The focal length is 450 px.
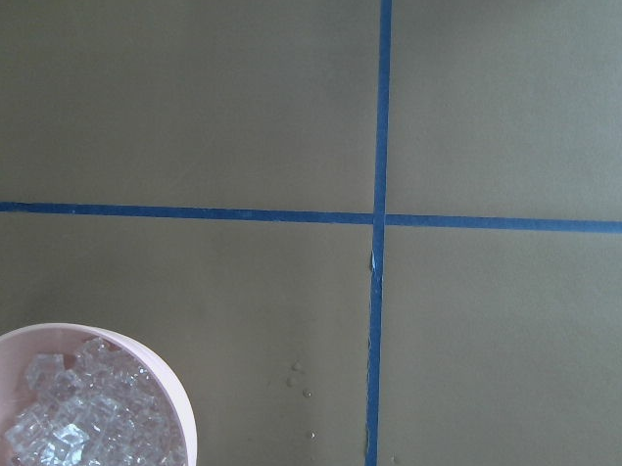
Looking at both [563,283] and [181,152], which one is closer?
[563,283]

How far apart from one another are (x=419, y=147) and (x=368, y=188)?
59 mm

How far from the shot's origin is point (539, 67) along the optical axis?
0.407 meters

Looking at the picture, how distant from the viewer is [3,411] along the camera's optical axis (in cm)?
38.0

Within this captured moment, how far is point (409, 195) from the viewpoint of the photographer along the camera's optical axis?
0.408m

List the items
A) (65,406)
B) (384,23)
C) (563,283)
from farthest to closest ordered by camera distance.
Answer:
1. (384,23)
2. (563,283)
3. (65,406)

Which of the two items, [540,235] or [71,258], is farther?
[71,258]

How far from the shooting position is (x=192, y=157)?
0.428 metres

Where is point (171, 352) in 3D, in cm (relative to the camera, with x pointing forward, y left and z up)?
(41.5, 12.7, -11.0)

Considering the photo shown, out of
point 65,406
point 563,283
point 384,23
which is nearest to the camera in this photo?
point 65,406

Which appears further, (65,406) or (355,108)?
(355,108)

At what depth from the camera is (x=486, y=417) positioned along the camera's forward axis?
0.388 metres

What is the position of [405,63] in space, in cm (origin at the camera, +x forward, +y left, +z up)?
(41.8, -8.7, 15.7)

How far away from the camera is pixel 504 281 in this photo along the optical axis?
0.395 meters

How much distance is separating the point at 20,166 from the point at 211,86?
0.668 ft

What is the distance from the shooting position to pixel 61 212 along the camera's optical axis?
0.435 m

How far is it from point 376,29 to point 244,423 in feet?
1.247

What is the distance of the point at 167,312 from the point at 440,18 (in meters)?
0.372

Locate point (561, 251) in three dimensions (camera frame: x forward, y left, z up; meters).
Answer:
(0.394, -0.218, -0.016)

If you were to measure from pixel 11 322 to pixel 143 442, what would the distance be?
18.3 cm

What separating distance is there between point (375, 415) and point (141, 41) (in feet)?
1.358

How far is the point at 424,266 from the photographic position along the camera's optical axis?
40.2 cm

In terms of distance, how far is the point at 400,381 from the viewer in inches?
15.60
